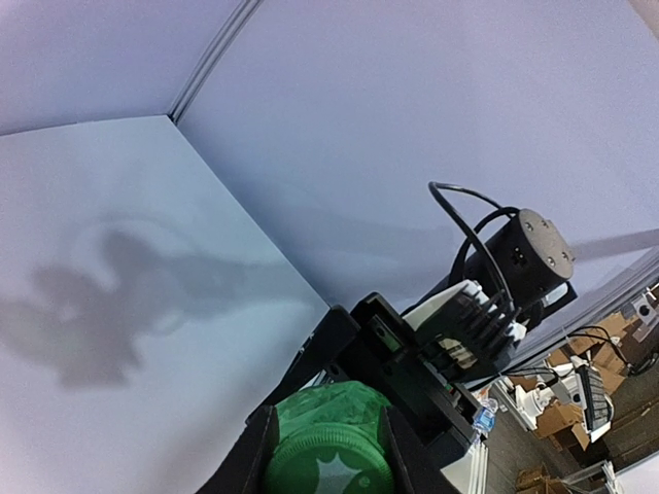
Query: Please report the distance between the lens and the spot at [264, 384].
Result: It's roughly 53.9 cm from the lens.
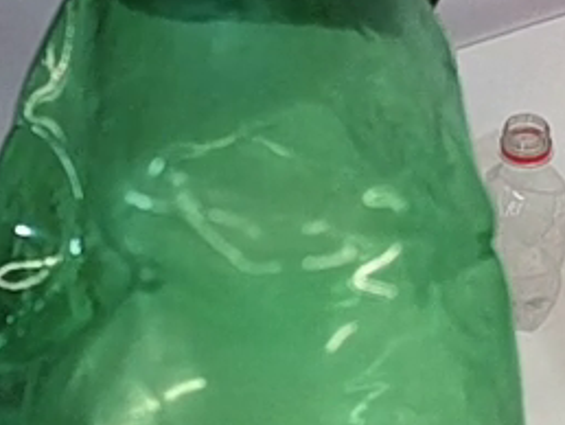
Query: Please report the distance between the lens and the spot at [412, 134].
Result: It's roughly 6.2 cm from the lens.
